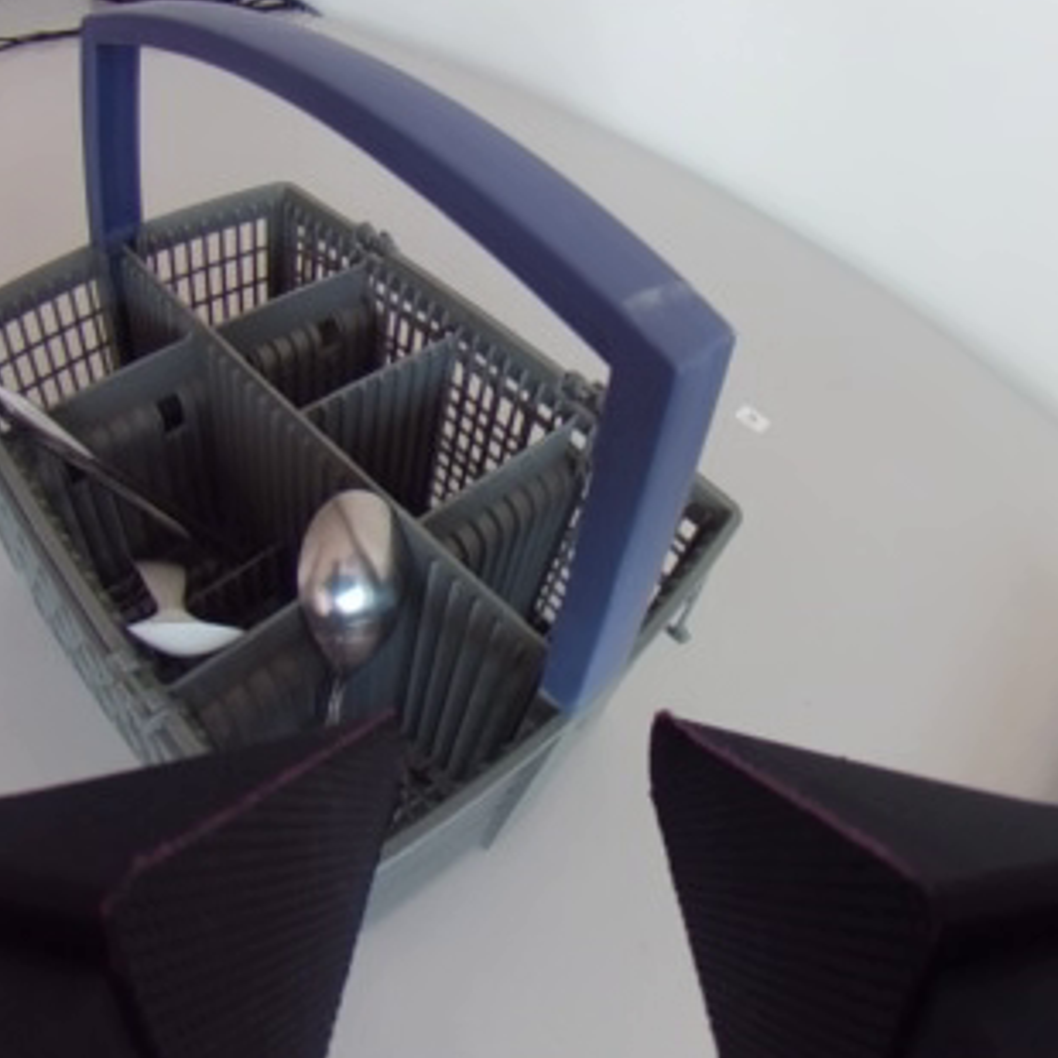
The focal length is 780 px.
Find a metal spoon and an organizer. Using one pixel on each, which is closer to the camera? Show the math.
Metal spoon: pixel (347, 552), depth ≈ 17.5 cm
Organizer: pixel (416, 395), depth ≈ 24.4 cm
Comparison: 17.5 < 24.4
Closer to the camera: metal spoon
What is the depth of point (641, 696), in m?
0.305
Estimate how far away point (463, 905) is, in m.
0.239
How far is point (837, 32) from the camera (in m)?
0.497
